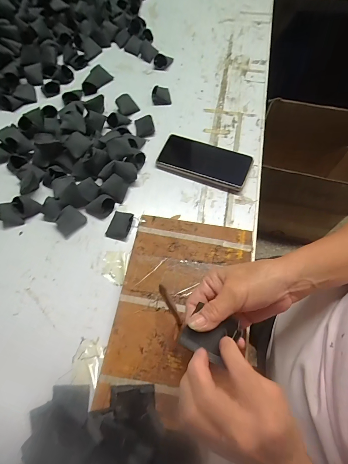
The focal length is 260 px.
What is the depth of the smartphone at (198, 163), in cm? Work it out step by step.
Opposite edges: (161, 150), (247, 175)
Real span across the line of sight ≈ 16.1 cm
Apparent span = √((247 − 161)² + (175 − 150)²) = 90 px
Depth = focal length × real span ÷ apparent span = 260 × 16.1 ÷ 90 = 46.5 cm
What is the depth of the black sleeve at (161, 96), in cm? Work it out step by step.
Opposite edges: (157, 85), (157, 105)
Real span across the line of sight ≈ 4.2 cm
Apparent span = 105 − 85 = 20 px
Depth = focal length × real span ÷ apparent span = 260 × 4.2 ÷ 20 = 54.6 cm
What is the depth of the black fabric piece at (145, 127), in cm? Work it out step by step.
Opposite edges: (144, 115), (144, 138)
Real span across the line of sight ≈ 4.3 cm
Apparent span = 138 − 115 = 23 px
Depth = focal length × real span ÷ apparent span = 260 × 4.3 ÷ 23 = 48.6 cm
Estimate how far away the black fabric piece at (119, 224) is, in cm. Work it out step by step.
Opposite edges: (125, 212), (114, 239)
Real span across the line of sight ≈ 4.7 cm
Apparent span = √((125 − 114)² + (239 − 212)²) = 29 px
Depth = focal length × real span ÷ apparent span = 260 × 4.7 ÷ 29 = 42.1 cm
